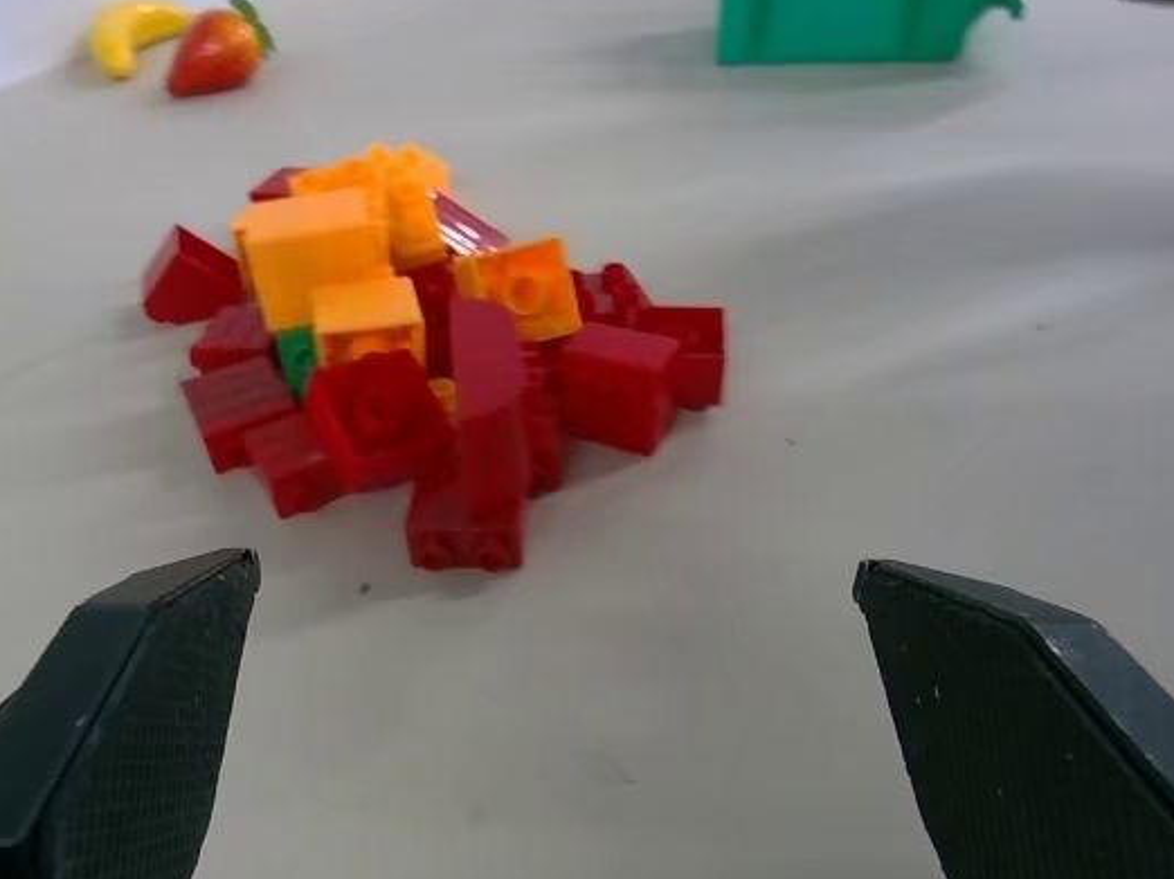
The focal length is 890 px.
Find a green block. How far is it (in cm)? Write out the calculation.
Pixel: (763, 23)
Endpoints: (718, 25), (970, 25)
Span in the image = 970 - 718 = 252 px
Real span ~ 13.3 cm
Depth = focal length * real span / span in the image = 890 * 13.3 / 252 = 47.0 cm
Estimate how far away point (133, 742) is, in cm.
6.8
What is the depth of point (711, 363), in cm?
24.9
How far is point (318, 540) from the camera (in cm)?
24.2
